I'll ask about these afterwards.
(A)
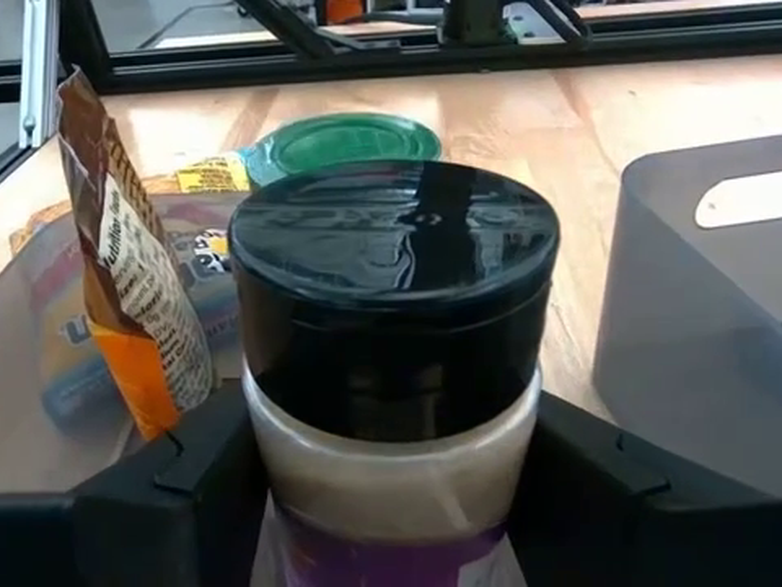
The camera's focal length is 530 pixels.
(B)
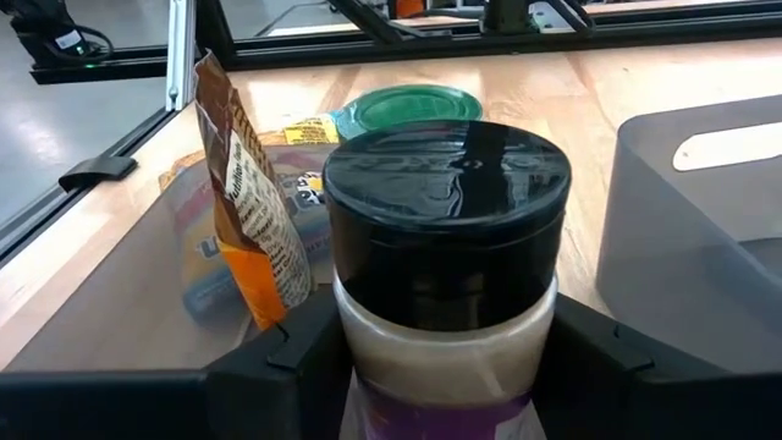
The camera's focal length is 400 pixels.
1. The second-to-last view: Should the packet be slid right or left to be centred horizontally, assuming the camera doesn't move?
Right.
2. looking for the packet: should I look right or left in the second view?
Left.
